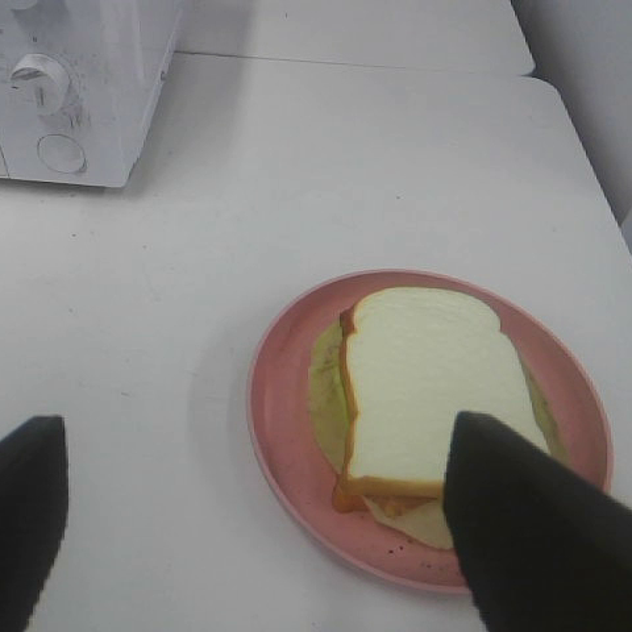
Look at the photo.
Question: I need the approach-axis distance from the fingertips to the microwave seen at x=62, y=79.
Answer: ~14.5 inches

Question: I need the approach-axis distance from the fingertips to the sandwich seen at x=428, y=390.
Answer: ~8.3 inches

Question: I need the approach-axis distance from the fingertips to the round pink plate seen at x=277, y=395.
Answer: ~9.9 inches

Question: For alignment with the microwave seen at x=62, y=79, how much vertical motion in the tool frame does the gripper need?
Answer: up by 1.8 inches

